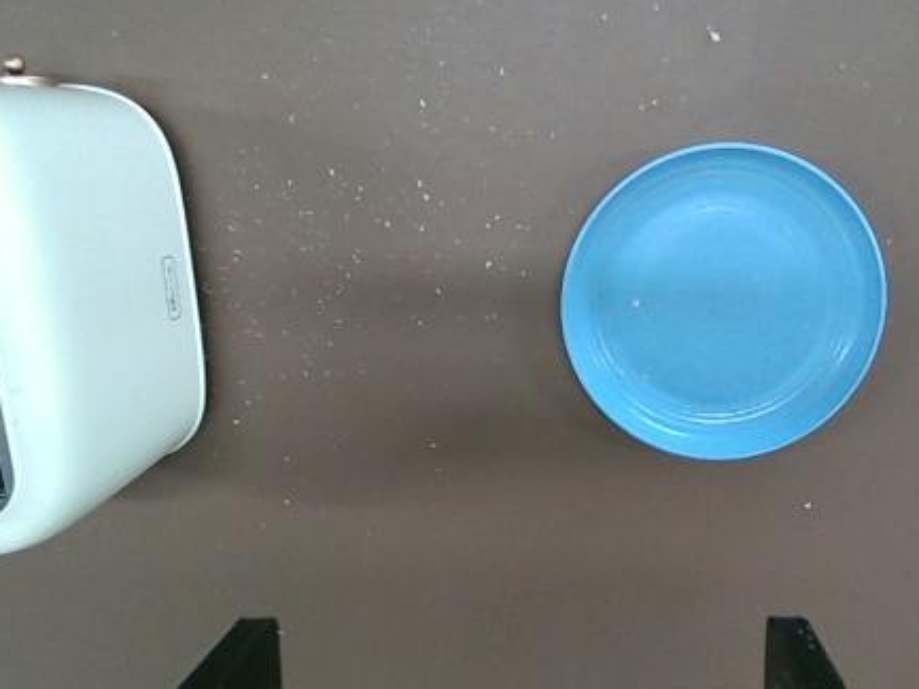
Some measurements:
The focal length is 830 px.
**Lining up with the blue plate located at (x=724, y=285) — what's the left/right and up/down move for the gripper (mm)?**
102 millimeters right and 56 millimeters up should do it.

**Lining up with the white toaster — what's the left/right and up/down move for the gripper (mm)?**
230 millimeters left and 55 millimeters up should do it.

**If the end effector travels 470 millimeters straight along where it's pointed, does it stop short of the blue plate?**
no

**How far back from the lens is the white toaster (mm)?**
Approximately 367 millimeters.

